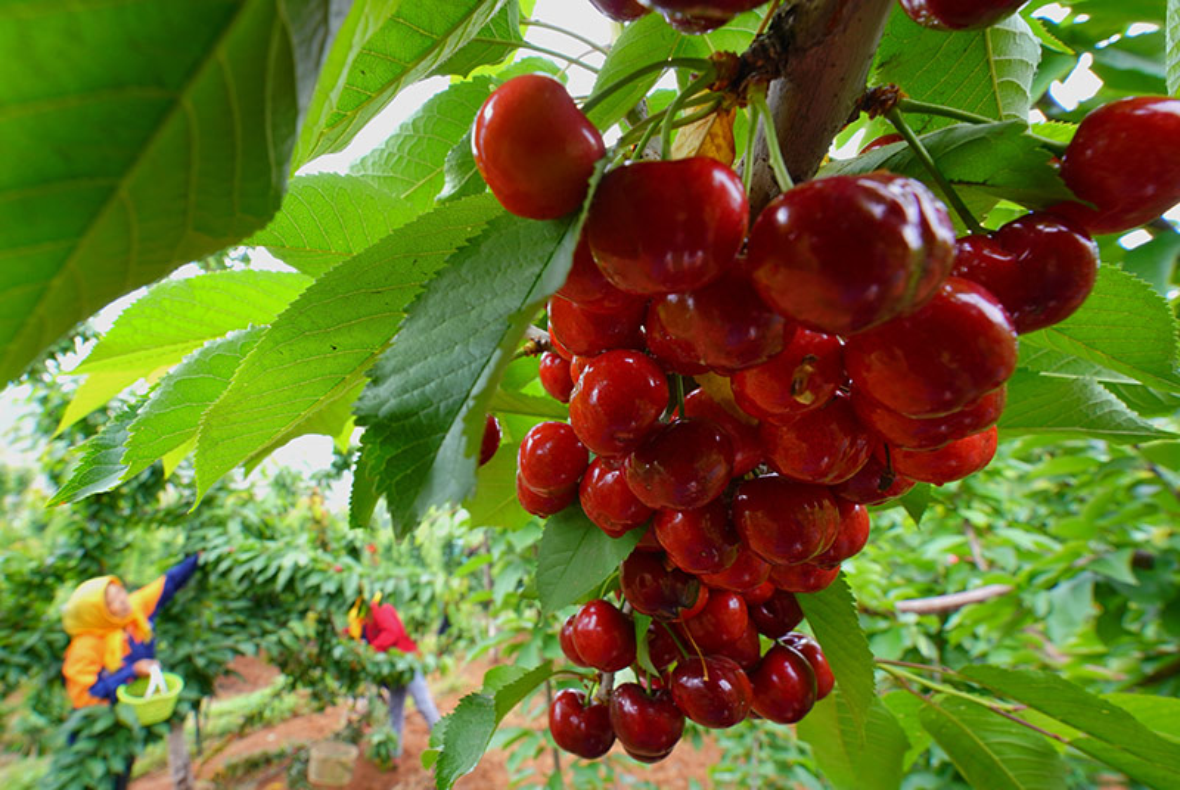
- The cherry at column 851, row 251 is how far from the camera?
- 10 centimetres
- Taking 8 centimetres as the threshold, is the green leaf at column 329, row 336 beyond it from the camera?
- yes
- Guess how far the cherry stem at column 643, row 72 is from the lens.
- 12 centimetres
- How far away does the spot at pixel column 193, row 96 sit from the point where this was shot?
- 8 centimetres
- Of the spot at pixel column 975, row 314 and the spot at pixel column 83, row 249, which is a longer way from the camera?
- the spot at pixel column 975, row 314
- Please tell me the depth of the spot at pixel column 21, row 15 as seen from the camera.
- 7 centimetres
